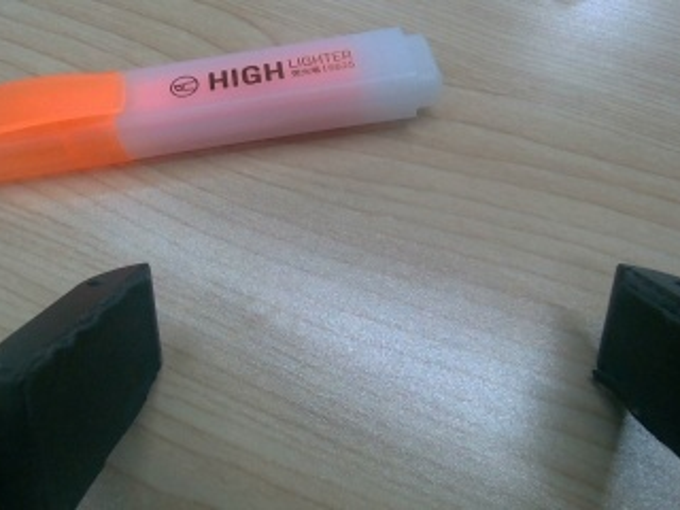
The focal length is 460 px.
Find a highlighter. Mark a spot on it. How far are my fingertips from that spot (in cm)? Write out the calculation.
Where the fingertips would meet: at (373, 281), depth ≈ 11.2 cm
Highlighter: at (47, 124), depth ≈ 10.9 cm
Forward = object depth - fingertip depth = 10.9 - 11.2 = -0.3 cm
Right of the fingertips ≈ -7.7 cm
Down from the fingertips ≈ -3.7 cm
Distance = √(forward² + right² + down²) = √((-0.3)² + (-7.7)² + (-3.7)²) = 8.5 cm
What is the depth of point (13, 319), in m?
0.102
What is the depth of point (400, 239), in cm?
11.1
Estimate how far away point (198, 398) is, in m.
0.095
